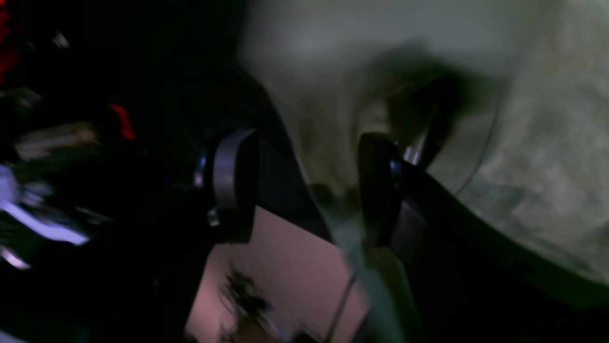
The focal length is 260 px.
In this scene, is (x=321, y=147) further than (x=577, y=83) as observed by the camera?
Yes

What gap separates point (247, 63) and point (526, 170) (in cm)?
20.4

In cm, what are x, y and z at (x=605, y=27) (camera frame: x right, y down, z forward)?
(12.2, -5.8, 10.2)

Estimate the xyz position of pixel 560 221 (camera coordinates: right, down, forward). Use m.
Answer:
(0.132, 0.026, 0.133)

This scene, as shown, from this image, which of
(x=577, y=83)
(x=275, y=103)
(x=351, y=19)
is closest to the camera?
(x=577, y=83)

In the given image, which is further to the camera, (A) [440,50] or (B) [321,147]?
(B) [321,147]

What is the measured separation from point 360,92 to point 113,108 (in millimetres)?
406

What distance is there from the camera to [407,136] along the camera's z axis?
0.489ft

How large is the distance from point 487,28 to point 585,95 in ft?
0.17

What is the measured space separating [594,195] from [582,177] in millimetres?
10

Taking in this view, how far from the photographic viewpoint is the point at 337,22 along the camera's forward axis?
0.16 meters

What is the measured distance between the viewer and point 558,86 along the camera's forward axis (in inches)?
4.60

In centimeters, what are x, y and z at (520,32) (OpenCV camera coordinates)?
(9.8, -6.4, 11.8)

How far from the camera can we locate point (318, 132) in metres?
0.18

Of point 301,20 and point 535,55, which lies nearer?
point 535,55

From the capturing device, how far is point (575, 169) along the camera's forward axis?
12.3 cm

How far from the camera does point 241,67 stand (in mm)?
222

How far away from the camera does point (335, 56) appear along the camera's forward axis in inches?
6.29

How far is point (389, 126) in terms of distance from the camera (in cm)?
15.4

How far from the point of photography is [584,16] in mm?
105

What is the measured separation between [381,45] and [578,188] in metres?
0.12

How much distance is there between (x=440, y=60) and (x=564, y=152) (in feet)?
0.24

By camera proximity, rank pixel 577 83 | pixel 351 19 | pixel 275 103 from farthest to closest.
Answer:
pixel 275 103
pixel 351 19
pixel 577 83
